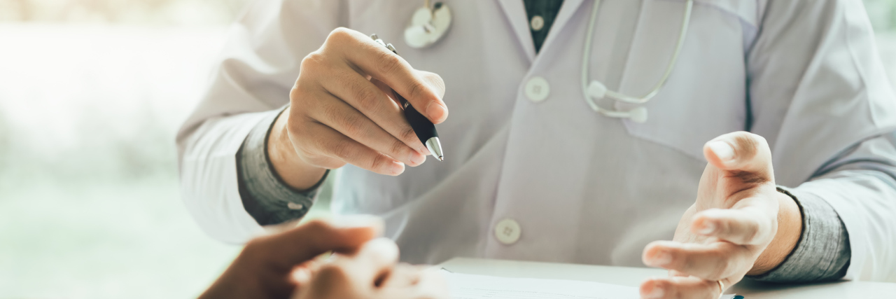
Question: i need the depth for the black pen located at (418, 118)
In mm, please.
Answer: 416 mm

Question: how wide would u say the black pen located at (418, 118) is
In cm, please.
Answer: 1.1 cm

